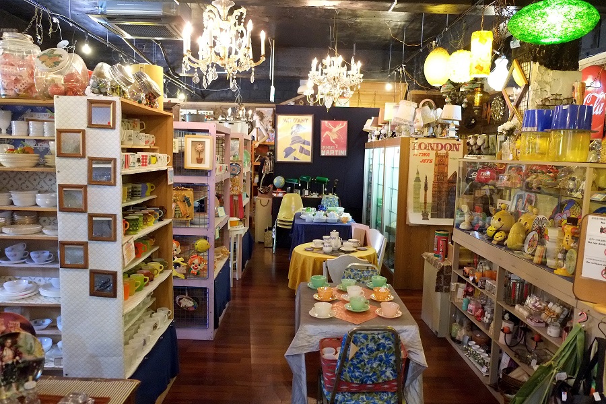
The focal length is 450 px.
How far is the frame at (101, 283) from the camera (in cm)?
214.5
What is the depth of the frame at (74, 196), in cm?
210.3
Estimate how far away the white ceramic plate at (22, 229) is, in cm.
253.2
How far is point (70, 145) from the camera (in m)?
2.068
